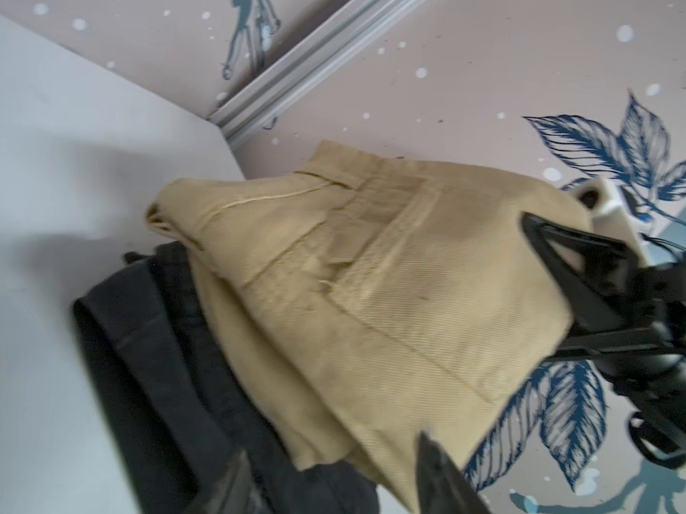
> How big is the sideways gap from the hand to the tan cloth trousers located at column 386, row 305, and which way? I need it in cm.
2.7 centimetres right
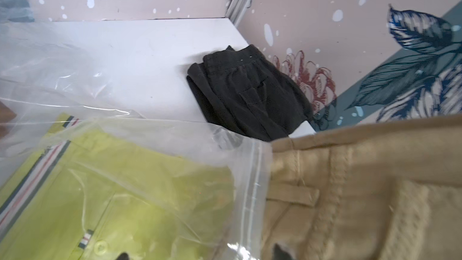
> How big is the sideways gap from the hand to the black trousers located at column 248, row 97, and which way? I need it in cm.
10.4 centimetres right
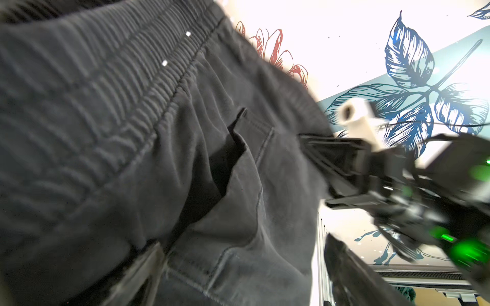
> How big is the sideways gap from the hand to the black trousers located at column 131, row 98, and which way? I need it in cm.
4.8 centimetres left
